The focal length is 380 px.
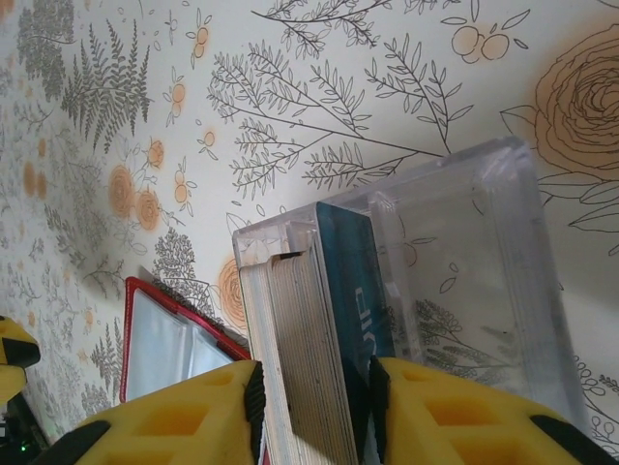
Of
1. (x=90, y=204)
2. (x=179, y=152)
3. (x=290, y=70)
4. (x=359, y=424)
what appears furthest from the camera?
(x=90, y=204)

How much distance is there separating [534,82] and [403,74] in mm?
45

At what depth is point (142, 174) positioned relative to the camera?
0.862 ft

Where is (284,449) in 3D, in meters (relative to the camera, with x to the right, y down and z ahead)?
(-0.008, 0.060, 0.104)

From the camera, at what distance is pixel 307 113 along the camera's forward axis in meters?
0.17

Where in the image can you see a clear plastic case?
(464,281)

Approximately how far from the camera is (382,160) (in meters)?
0.15

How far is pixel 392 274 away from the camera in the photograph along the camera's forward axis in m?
0.15

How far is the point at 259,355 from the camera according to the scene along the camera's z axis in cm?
10.9

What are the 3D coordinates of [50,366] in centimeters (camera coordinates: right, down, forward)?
(-28.6, 14.7, 40.8)

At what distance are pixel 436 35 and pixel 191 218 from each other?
16.4cm

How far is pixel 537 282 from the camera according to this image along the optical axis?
11.8 cm

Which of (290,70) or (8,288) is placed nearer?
(290,70)

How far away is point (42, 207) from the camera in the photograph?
396 millimetres

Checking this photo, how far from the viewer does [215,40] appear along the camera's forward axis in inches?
8.11

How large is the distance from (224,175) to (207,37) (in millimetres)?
79

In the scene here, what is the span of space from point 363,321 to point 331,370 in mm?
20

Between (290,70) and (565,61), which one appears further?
(290,70)
